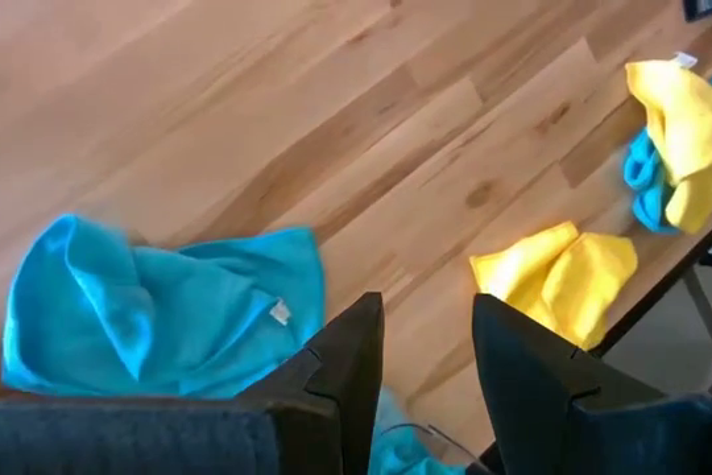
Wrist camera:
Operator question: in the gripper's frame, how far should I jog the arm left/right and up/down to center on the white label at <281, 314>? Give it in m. left by 0.113 m, down by 0.138 m
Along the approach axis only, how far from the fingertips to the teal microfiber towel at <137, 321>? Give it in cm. 18.8 cm
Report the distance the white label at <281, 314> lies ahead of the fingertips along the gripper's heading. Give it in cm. 24.2 cm
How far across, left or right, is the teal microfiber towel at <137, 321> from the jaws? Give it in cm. left by 20.8 cm
